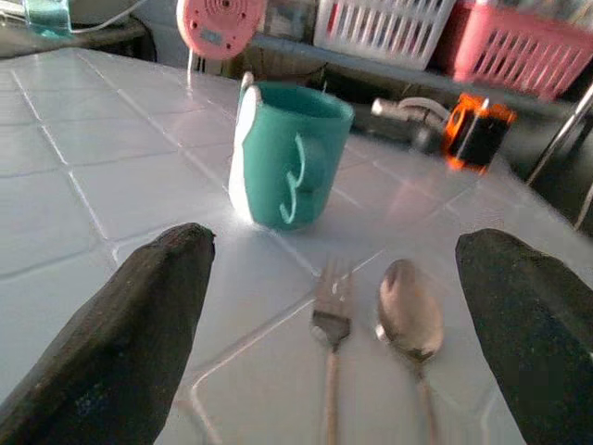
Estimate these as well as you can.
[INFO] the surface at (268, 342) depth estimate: 19.7 cm
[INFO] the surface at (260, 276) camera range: 24.0 cm
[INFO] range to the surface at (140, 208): 27.6 cm
